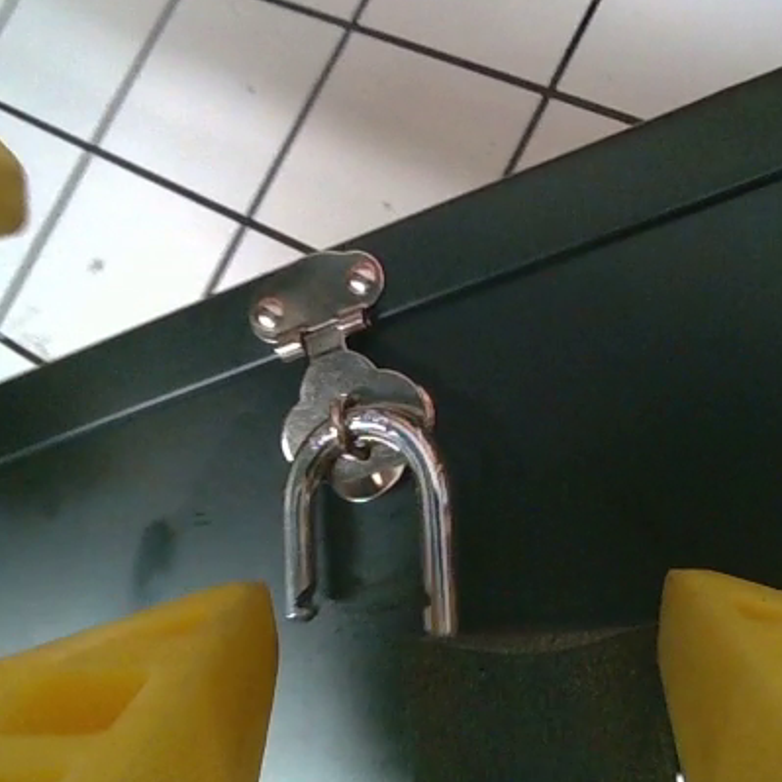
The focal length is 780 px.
remaining gripper advance to the padlock located at (447,530)?
Close to 1.3 cm.
What's the sideways correction so the jaws line up with the padlock located at (447,530)?
0.2 cm to the left to line up with the padlock located at (447,530).
to point at the silver hasp located at (320,300) how must the gripper move in left right and up down
Needs 2.2 cm to the left and 2.3 cm up to point at the silver hasp located at (320,300).
How far ahead of your fingertips is the silver hasp located at (320,300), counting only the way the gripper faces?
4.1 cm.
